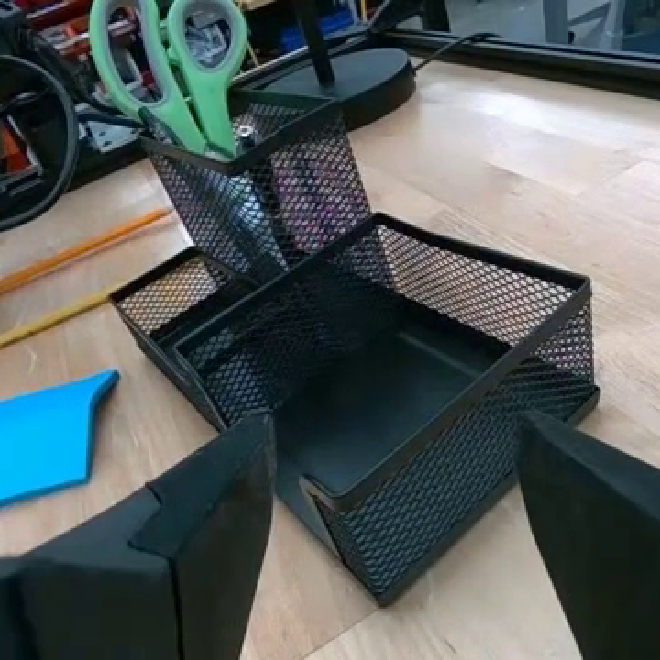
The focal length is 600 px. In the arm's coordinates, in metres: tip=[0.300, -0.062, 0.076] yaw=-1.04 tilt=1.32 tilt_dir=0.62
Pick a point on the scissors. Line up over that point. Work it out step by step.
Scissors: pixel (202, 131)
Spot straight below the gripper: (475, 651)
Gap right in the picture ≈ -0.076 m
Gap up in the picture ≈ 0.210 m
Picture right, in the arm's axes = (cos(yaw), sin(yaw)) = (cos(-1.04), sin(-1.04)) = (0.506, -0.862)
Picture up, in the arm's axes = (-sin(yaw), cos(yaw)) = (0.862, 0.506)
Move = gap right × picture right + gap up × picture up = -0.076 × (0.506, -0.862) + 0.210 × (0.862, 0.506) = (0.143, 0.172) m
Goal = tip + move = (0.300, -0.062) + (0.143, 0.172) = (0.443, 0.110) m
Length of the move = √(0.143² + 0.172²) = 0.224 m
Lined up to begin with (within 0.02 m)? 0.224 ≥ 0.02, so no
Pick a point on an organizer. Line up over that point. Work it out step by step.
Organizer: pixel (272, 202)
Spot straight below the gripper: (475, 651)
Gap right in the picture ≈ -0.039 m
Gap up in the picture ≈ 0.139 m
Picture right, in the arm's axes = (cos(yaw), sin(yaw)) = (cos(-1.04), sin(-1.04)) = (0.506, -0.862)
Picture up, in the arm's axes = (-sin(yaw), cos(yaw)) = (0.862, 0.506)
Move = gap right × picture right + gap up × picture up = -0.039 × (0.506, -0.862) + 0.139 × (0.862, 0.506) = (0.100, 0.104) m
Goal = tip + move = (0.300, -0.062) + (0.100, 0.104) = (0.400, 0.042) m
Length of the move = √(0.100² + 0.104²) = 0.144 m
Lined up to begin with (within 0.02 m)? 0.144 ≥ 0.02, so no
